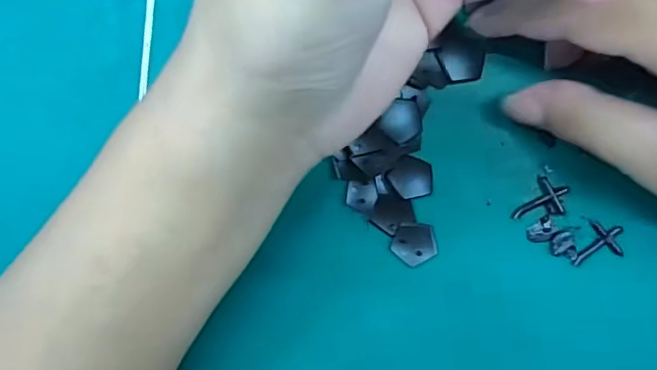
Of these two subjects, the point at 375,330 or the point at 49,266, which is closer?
the point at 49,266

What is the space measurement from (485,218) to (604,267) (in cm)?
5.3

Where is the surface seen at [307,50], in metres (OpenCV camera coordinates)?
(-0.005, -0.029, 0.113)

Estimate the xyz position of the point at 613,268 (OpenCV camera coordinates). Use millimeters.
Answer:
(120, 35, 218)

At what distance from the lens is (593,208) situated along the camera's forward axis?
0.218 meters

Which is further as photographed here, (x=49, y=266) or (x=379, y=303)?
(x=379, y=303)

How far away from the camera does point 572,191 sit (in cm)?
21.8

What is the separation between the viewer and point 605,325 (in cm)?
22.2

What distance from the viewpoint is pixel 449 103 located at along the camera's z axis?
223 mm

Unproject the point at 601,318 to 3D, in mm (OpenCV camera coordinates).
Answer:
(116, 57, 221)

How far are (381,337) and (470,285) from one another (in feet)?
0.149

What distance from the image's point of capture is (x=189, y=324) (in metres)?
0.198

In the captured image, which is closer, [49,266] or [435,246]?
[49,266]

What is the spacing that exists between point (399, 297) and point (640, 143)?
11.1 cm

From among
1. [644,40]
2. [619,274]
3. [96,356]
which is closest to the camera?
[644,40]

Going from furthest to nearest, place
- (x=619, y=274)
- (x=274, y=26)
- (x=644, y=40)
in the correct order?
(x=619, y=274)
(x=644, y=40)
(x=274, y=26)

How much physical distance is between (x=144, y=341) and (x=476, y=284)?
136 millimetres

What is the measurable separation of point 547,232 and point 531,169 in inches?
1.09

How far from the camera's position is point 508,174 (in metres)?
0.221

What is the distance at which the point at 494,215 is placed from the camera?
222 millimetres

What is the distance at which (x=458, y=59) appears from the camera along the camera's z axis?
22.0cm

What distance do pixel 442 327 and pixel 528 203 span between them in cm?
6.5

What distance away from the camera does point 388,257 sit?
0.226 m
